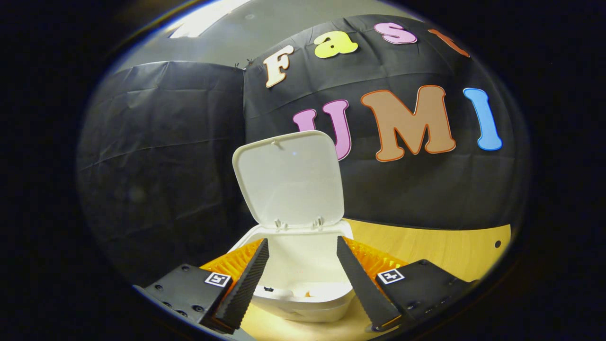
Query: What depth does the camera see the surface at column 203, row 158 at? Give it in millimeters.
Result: Estimated at 1024 millimeters.
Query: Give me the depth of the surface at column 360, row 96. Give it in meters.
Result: The camera is 0.506 meters from the surface at column 360, row 96.
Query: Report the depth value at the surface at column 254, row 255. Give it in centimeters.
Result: Somewhere near 11.2 centimeters.
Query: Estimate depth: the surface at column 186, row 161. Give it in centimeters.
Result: Estimated at 92.9 centimeters.
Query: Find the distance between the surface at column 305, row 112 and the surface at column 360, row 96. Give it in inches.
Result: ~11.3 inches
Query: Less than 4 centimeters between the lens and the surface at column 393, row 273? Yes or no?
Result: no
